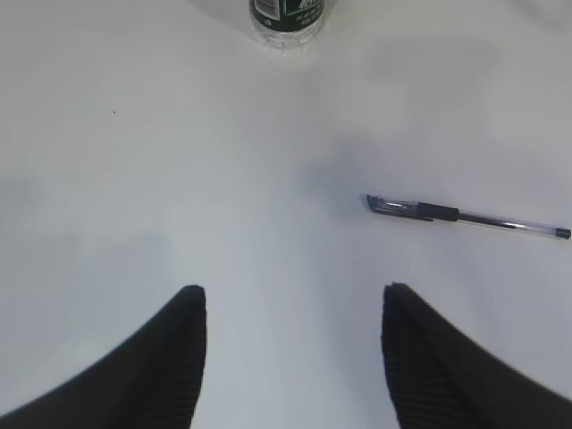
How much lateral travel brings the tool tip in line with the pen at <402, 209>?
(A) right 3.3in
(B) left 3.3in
A
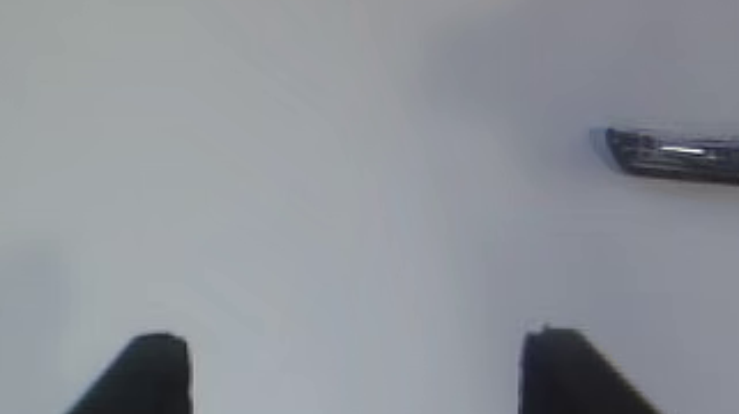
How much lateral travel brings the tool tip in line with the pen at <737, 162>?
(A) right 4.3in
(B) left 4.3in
A
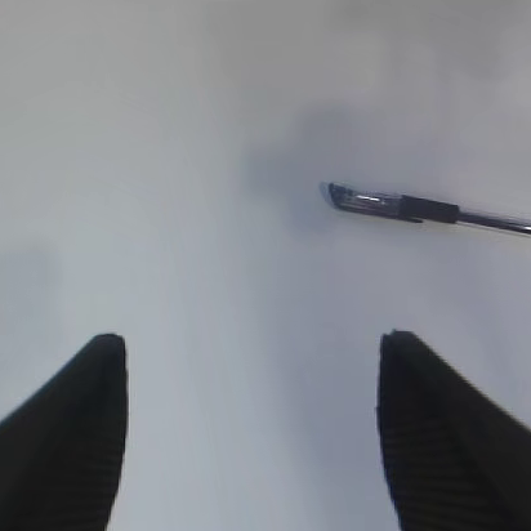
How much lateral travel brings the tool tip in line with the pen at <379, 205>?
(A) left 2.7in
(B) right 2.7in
B
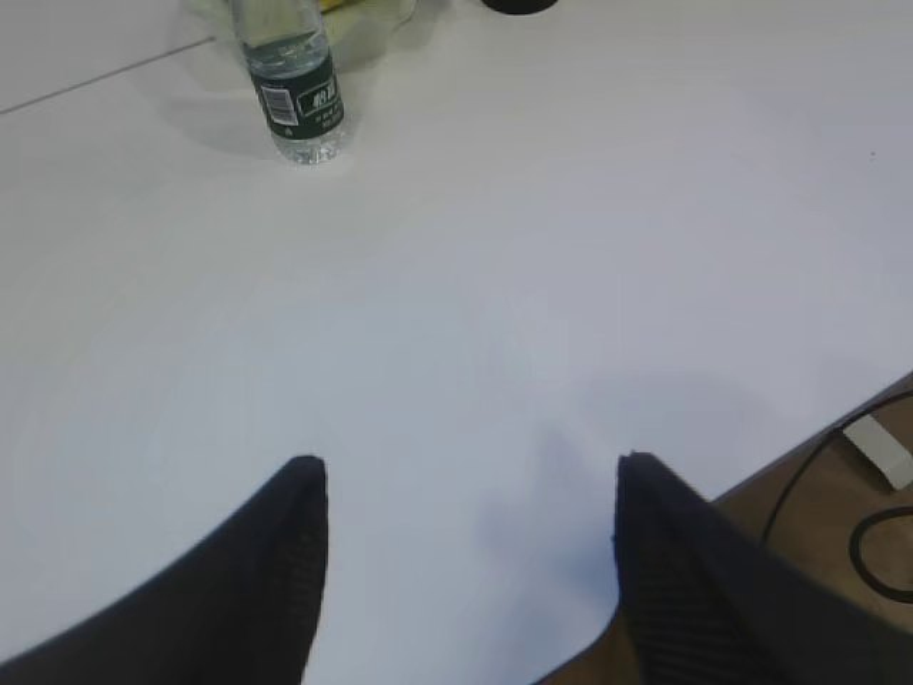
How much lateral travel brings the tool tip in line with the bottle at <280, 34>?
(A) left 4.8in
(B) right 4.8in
A
